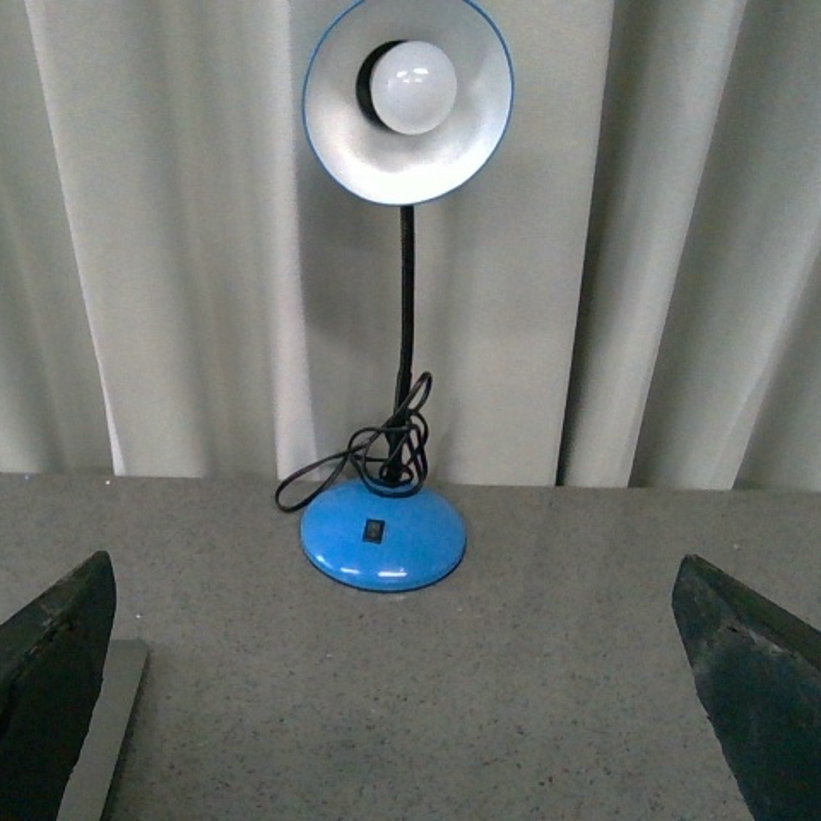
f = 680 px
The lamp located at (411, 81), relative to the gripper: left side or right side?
right
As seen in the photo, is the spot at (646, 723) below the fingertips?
yes
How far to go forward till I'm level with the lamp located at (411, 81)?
33.4 centimetres
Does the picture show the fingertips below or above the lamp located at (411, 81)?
below
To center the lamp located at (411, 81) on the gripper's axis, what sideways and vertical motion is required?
3.7 centimetres to the right / 4.4 centimetres up
